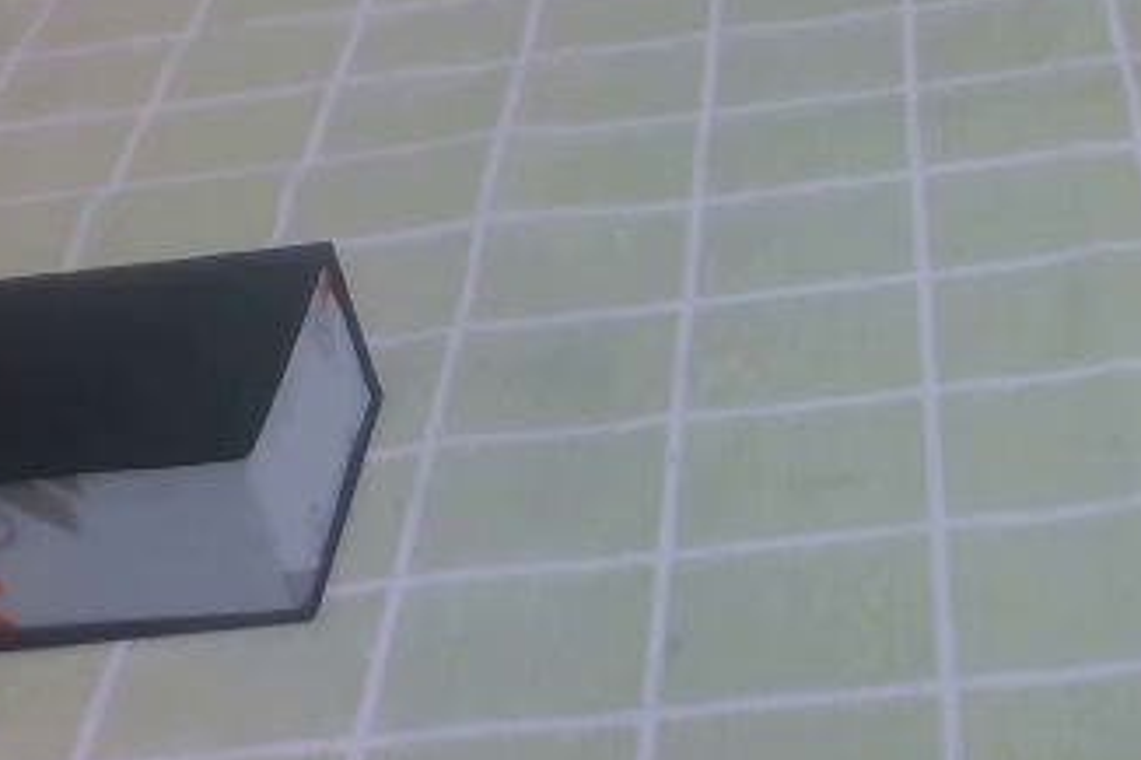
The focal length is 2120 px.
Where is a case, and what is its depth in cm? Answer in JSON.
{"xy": [19, 467], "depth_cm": 35.5}
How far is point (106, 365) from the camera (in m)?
0.372
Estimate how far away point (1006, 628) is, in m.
0.343
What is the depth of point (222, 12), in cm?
55.7
